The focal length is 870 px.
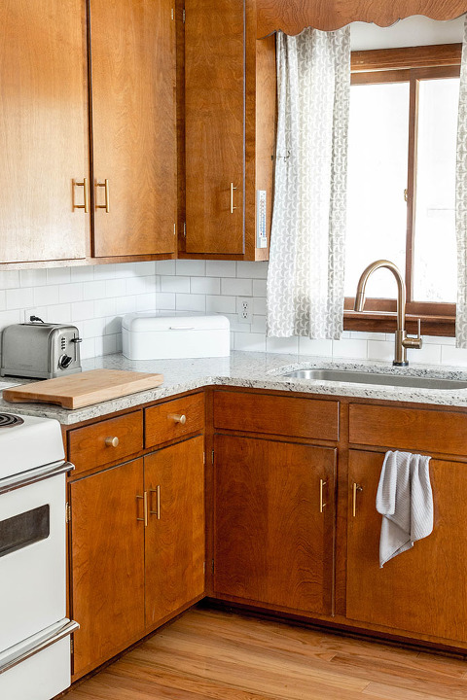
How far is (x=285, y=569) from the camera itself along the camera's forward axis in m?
3.15

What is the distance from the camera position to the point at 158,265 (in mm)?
3994

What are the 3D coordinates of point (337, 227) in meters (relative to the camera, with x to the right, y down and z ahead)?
(0.41, -0.49, 3.47)

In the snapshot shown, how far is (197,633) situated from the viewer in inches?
125

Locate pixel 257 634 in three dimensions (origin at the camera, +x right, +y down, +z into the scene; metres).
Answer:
(0.09, 1.04, 3.18)

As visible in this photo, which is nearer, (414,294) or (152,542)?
(152,542)

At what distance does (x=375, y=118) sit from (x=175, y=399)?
1.44 meters

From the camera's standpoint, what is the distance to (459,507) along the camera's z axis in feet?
9.29

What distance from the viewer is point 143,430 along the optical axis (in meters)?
2.85

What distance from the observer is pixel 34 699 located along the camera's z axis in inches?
95.0

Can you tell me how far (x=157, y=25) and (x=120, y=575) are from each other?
2.01 meters

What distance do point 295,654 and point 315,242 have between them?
62.0 inches

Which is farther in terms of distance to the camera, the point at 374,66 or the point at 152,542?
the point at 374,66

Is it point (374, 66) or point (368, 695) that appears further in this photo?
point (374, 66)

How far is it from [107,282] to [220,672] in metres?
1.64

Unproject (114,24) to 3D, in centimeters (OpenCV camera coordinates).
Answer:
(-42, -114, 306)

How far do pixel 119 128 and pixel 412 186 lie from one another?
1174 mm

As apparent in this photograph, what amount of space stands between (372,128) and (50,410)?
5.98 feet

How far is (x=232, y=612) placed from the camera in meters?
3.36

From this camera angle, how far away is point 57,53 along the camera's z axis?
2801 millimetres

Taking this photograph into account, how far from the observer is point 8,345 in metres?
3.02
